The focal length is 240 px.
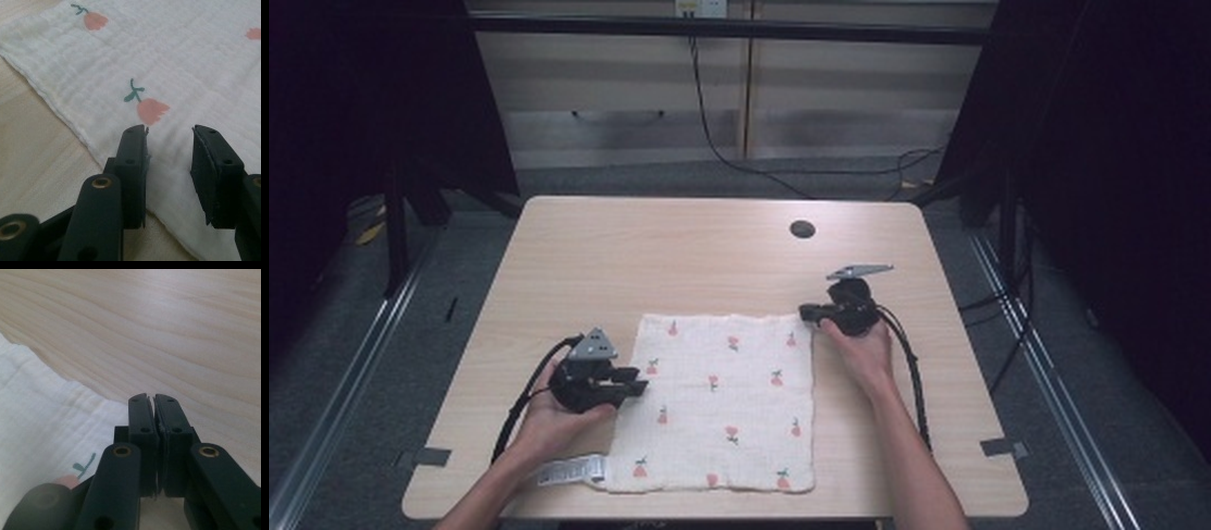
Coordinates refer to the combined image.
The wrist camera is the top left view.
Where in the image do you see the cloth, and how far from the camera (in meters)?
(243, 82), 0.139 meters

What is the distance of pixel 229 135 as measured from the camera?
12.3cm

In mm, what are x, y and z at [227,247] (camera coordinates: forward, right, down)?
(90, 38, 46)

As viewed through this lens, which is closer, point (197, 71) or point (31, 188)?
point (31, 188)

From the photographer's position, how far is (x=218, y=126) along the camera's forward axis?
125mm

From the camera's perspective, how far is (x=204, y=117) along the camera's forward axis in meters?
0.13

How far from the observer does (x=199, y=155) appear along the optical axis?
0.283 feet

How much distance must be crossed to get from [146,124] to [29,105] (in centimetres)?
6.3

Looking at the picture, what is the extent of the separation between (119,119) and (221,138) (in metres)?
0.06

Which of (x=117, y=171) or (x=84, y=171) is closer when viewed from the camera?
(x=117, y=171)

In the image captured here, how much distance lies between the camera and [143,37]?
0.15m

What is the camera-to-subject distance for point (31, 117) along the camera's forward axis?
0.415ft

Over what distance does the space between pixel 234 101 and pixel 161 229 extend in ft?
0.27

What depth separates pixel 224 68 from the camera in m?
0.14

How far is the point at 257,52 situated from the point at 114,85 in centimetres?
9.8

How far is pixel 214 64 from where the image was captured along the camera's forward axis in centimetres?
14.5

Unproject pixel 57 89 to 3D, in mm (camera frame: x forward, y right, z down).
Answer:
(135, -41, -23)

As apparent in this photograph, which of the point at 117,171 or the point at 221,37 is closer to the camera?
the point at 117,171
